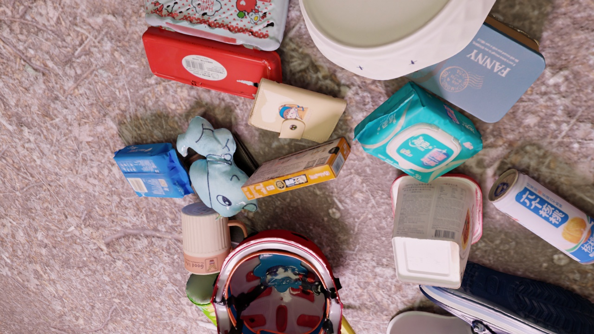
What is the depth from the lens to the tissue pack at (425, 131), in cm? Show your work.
Edge pixels: (375, 108), (460, 164)
Physical size across the line of sight ≈ 11.9 cm
Apparent size = √((460 - 375)² + (164 - 108)²) = 102 px
Focal length ≈ 430 px
Depth = focal length · physical size / apparent size = 430 · 11.9 / 102 = 50.2 cm
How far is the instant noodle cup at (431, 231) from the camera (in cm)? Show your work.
Edge pixels: (446, 173), (446, 288)
Physical size across the line of sight ≈ 14.7 cm
Apparent size = 288 - 173 = 115 px
Depth = focal length · physical size / apparent size = 430 · 14.7 / 115 = 55.0 cm
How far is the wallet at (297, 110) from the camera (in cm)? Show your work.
Edge pixels: (253, 102), (336, 124)
Physical size across the line of sight ≈ 11.5 cm
Apparent size = √((336 - 253)² + (124 - 102)²) = 86 px
Depth = focal length · physical size / apparent size = 430 · 11.5 / 86 = 57.5 cm
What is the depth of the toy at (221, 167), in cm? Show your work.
Edge pixels: (195, 116), (235, 214)
Physical size across the line of sight ≈ 16.7 cm
Apparent size = √((235 - 195)² + (214 - 116)²) = 106 px
Depth = focal length · physical size / apparent size = 430 · 16.7 / 106 = 67.7 cm
